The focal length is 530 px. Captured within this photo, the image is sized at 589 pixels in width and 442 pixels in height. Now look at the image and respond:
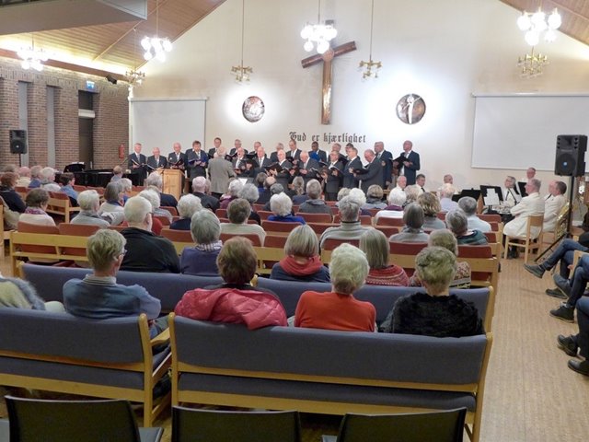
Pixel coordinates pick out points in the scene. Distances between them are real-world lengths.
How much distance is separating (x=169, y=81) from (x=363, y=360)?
12948 mm

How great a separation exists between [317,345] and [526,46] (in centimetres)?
1061

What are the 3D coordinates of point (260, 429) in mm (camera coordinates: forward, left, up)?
(1544, 97, -603)

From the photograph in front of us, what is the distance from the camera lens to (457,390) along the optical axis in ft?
7.41

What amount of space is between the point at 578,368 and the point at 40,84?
12.1 metres

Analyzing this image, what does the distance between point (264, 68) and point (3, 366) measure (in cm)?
1131

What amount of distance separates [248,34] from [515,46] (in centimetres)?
607

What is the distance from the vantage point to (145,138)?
561 inches

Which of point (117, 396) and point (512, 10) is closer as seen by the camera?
point (117, 396)

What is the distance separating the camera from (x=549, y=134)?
35.1ft

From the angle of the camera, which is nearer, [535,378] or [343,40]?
[535,378]

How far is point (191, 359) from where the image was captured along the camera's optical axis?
2.35m

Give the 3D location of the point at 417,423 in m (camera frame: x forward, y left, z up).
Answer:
(1.51, -0.35, -0.57)

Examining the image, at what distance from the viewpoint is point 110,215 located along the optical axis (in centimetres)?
520

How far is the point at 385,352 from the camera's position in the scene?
7.18 ft

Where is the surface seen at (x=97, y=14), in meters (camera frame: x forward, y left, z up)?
(7.25, 2.68, 2.81)

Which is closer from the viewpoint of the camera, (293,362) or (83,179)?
(293,362)

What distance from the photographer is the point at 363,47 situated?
11930mm

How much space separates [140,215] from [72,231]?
1175mm

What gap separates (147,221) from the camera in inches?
151

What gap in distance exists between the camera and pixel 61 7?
22.5 feet

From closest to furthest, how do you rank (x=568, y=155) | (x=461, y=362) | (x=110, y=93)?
(x=461, y=362), (x=568, y=155), (x=110, y=93)

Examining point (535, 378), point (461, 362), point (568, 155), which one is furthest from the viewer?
point (568, 155)
